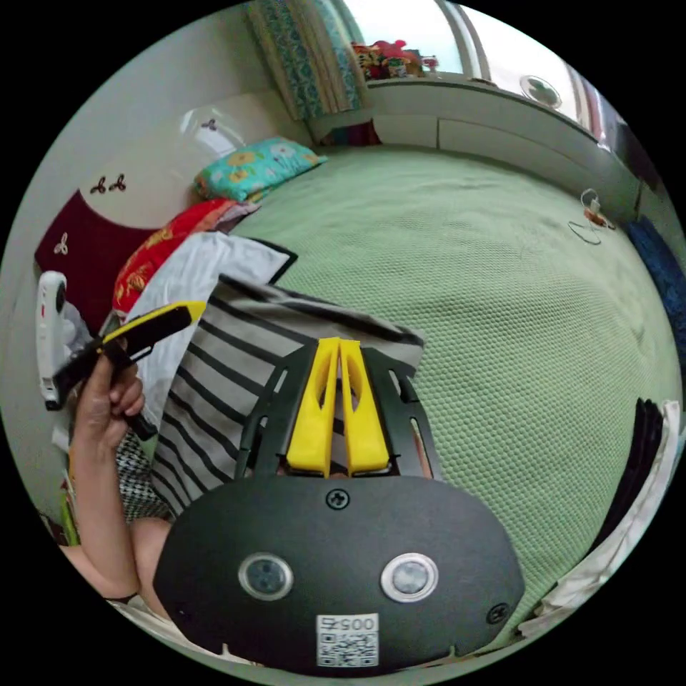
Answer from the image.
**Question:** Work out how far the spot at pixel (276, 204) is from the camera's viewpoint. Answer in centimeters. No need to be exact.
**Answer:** 65 centimetres

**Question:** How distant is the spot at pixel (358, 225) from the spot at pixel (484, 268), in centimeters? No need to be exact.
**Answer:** 29 centimetres

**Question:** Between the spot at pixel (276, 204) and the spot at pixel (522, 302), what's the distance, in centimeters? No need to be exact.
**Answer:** 84 centimetres

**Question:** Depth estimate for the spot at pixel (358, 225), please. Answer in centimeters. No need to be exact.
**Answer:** 42 centimetres

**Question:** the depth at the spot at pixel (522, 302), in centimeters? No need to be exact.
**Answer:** 24 centimetres

